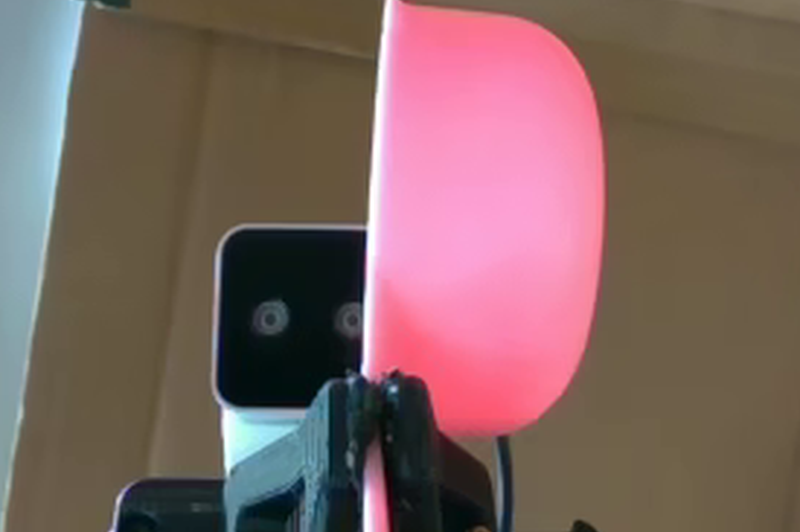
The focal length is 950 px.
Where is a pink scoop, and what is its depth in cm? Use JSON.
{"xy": [484, 242], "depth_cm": 13.7}
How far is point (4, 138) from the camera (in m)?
2.764
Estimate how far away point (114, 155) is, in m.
0.904
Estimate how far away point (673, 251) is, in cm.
85.8
